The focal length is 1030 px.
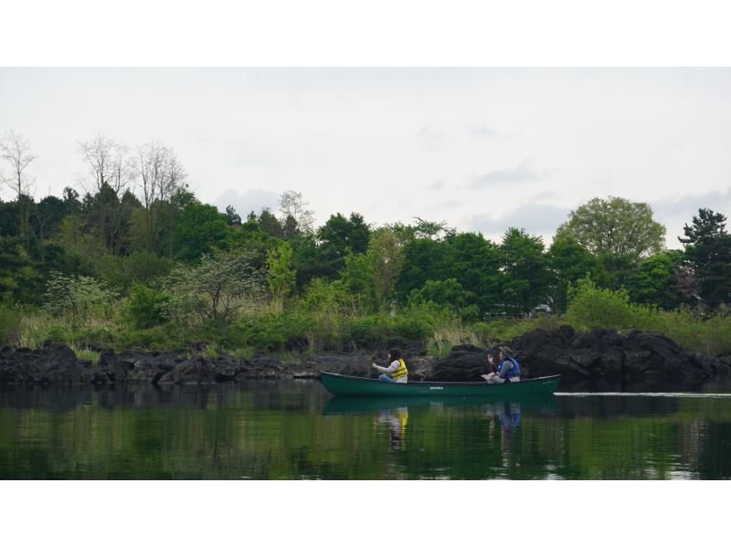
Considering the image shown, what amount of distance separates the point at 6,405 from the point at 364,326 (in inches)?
917

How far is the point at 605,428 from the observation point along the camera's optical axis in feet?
80.2

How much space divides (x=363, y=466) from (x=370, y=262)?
5115cm

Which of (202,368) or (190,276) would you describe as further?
(190,276)

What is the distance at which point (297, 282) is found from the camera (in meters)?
73.4

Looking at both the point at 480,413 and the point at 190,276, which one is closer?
the point at 480,413

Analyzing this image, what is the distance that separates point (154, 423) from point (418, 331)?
27921mm

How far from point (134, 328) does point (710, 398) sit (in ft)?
91.9

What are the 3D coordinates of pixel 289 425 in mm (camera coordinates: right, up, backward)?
(-1865, -3718, -25141)

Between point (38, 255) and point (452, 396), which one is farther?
point (38, 255)

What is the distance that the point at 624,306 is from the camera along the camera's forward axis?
2087 inches

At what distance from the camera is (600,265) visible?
261ft

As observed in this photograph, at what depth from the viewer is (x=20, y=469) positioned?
17.8m

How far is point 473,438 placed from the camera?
2255 centimetres

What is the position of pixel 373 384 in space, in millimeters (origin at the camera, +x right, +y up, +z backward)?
(255, -3679, -33812)

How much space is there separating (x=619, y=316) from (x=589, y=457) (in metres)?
34.8

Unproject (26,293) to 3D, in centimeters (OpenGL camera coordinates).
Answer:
(-1897, -115, -5750)

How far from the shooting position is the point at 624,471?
57.9ft

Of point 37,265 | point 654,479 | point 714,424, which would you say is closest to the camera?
point 654,479

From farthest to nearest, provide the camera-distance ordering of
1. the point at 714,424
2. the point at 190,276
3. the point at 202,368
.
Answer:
the point at 190,276, the point at 202,368, the point at 714,424

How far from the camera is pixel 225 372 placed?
1665 inches

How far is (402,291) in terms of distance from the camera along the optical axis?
7338 centimetres

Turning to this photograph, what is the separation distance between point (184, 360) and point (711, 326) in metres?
26.8
